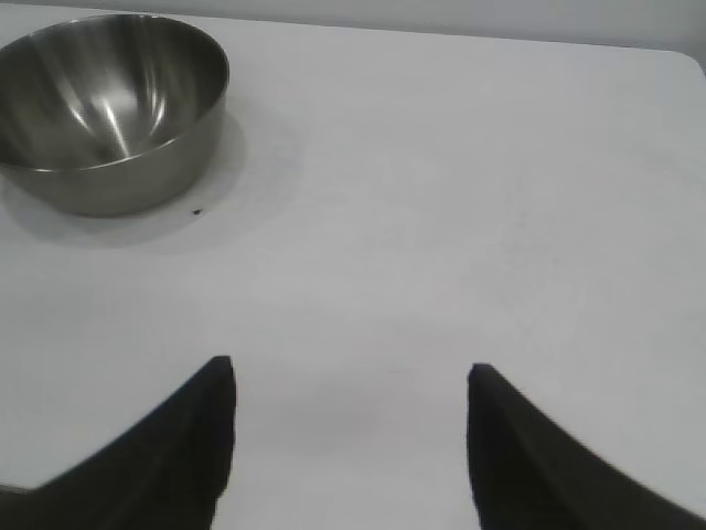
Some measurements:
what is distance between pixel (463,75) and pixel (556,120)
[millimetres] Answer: approx 111 millimetres
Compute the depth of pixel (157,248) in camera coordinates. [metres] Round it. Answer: 0.43 metres from the camera.
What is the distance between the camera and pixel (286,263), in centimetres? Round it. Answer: The depth is 42 centimetres.
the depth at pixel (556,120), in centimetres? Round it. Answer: Roughly 53 centimetres from the viewpoint.
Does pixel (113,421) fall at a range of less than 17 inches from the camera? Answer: yes
